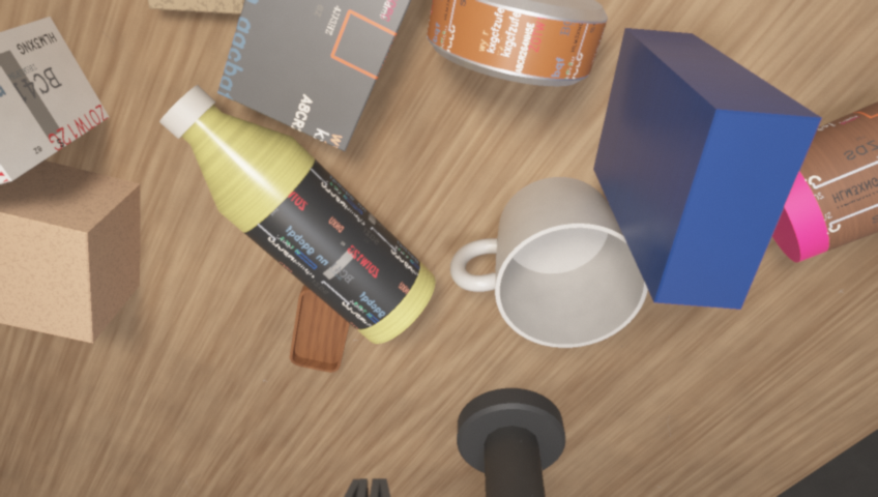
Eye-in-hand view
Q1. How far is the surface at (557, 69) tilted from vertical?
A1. 63°

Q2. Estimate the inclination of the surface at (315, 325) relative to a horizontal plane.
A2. 0°

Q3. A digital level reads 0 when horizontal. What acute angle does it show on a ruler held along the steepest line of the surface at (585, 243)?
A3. 0°

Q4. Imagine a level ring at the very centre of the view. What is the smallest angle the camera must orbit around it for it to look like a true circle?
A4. 31°

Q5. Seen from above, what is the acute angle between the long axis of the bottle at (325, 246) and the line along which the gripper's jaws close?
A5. 50°

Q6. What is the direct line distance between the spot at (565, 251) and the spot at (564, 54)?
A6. 17.2 cm

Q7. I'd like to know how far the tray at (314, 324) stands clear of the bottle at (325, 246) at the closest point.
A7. 1.2 cm

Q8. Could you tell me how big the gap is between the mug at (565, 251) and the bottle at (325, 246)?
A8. 1.9 cm

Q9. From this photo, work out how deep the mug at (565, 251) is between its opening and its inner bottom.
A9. 7.0 cm

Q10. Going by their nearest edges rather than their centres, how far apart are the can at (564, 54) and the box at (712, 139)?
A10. 2.3 cm

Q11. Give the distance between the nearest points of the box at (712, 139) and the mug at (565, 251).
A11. 0.5 cm

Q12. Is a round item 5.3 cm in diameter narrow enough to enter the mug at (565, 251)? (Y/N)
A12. Y

